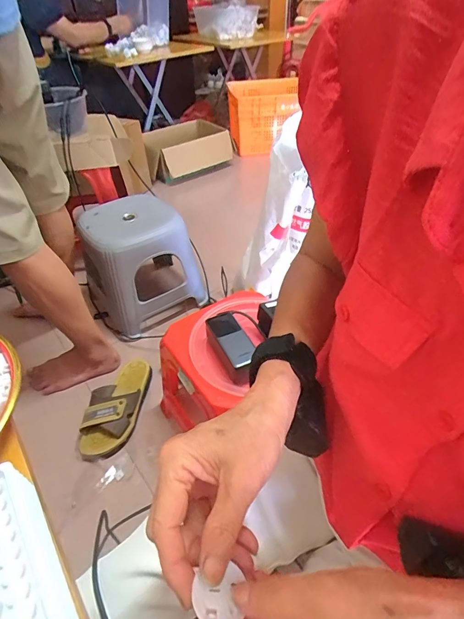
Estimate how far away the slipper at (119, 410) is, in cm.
85.7
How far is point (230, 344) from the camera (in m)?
0.637
